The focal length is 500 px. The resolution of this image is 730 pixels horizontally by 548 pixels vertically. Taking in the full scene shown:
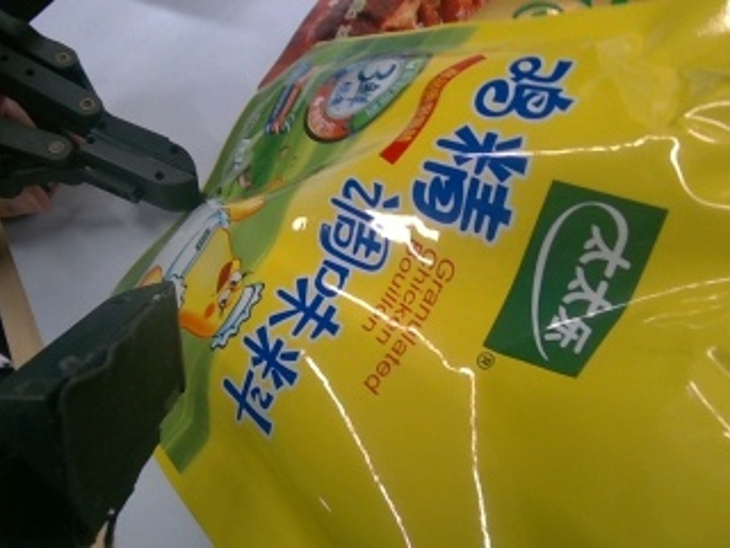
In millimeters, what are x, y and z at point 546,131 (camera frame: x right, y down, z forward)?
(36, -28, 98)

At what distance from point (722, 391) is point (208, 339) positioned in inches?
3.83

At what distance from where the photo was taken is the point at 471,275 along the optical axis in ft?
0.316

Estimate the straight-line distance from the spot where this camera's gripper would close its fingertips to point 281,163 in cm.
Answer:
6.2

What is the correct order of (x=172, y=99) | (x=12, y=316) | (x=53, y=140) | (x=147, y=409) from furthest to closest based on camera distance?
(x=172, y=99) → (x=12, y=316) → (x=53, y=140) → (x=147, y=409)

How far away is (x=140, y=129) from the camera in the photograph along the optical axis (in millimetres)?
183

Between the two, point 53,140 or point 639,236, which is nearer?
point 639,236

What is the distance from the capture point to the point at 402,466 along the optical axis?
91mm

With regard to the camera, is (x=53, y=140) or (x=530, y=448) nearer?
(x=530, y=448)

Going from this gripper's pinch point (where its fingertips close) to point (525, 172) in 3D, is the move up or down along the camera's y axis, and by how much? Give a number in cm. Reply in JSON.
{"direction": "up", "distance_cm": 2.6}

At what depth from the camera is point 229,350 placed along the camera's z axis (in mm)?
113

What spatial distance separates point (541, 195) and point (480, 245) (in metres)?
0.015

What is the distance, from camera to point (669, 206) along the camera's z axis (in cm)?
8.4

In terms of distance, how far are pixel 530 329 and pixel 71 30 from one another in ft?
1.328

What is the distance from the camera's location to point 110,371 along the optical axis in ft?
0.226

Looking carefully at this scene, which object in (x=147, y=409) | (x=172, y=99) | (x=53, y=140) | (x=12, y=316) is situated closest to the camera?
(x=147, y=409)

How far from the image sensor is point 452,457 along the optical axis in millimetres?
88

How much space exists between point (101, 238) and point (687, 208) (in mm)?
217

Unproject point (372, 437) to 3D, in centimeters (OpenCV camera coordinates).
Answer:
(0.2, 3.1, 9.4)

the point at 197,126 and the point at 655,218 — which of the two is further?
the point at 197,126

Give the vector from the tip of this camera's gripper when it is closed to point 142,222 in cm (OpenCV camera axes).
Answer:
(-10.2, -2.8, 9.7)

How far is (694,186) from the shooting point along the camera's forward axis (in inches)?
3.27

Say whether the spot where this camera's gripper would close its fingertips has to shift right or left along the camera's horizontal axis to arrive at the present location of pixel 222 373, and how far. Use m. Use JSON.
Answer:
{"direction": "left", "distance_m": 0.040}

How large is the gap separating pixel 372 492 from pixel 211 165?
0.159m

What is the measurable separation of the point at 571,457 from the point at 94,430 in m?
0.072

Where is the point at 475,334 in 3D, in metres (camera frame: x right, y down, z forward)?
(0.020, 0.011, 0.092)

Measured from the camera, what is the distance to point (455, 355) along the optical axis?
0.301 feet
